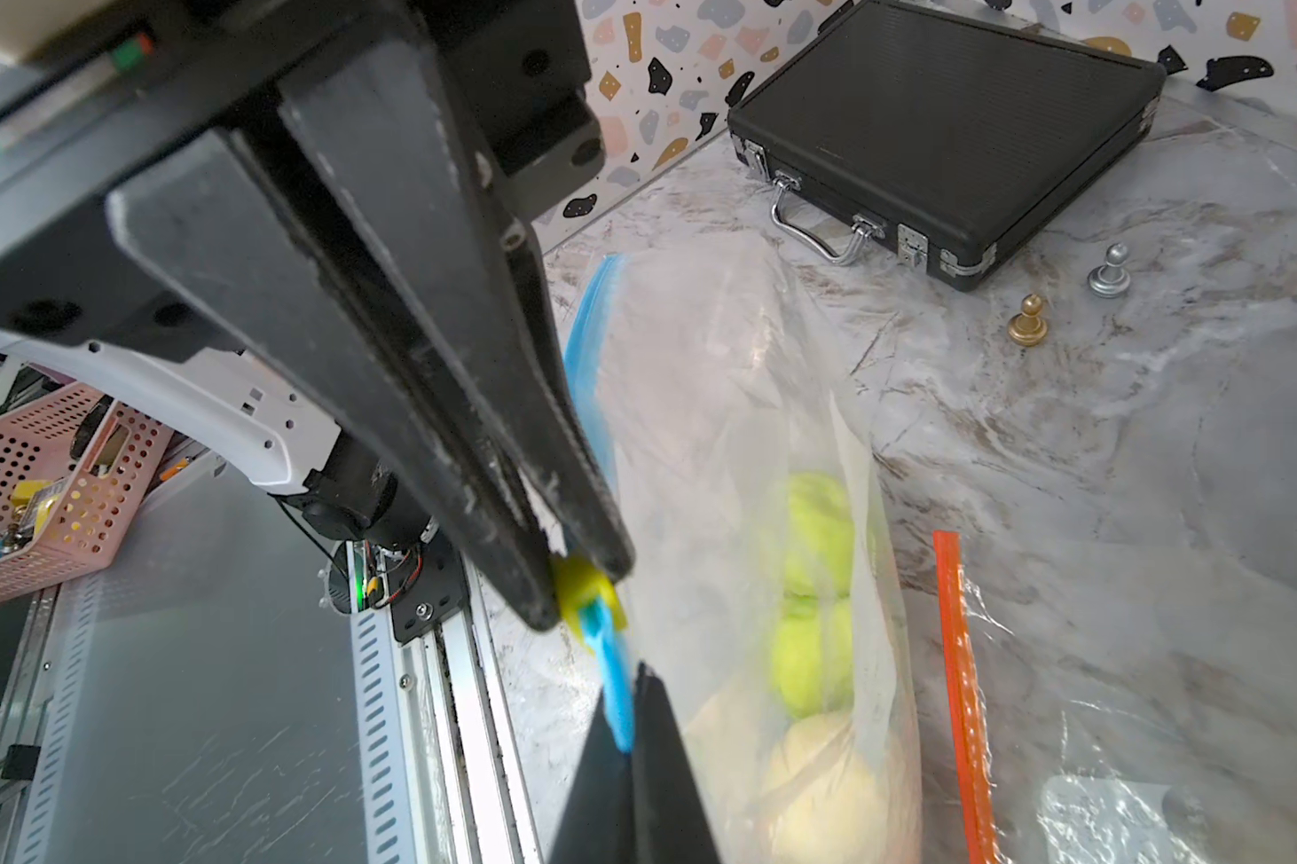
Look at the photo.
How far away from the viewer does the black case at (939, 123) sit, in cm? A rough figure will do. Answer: That's 50 centimeters.
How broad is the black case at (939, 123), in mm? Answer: Around 287 millimeters across.
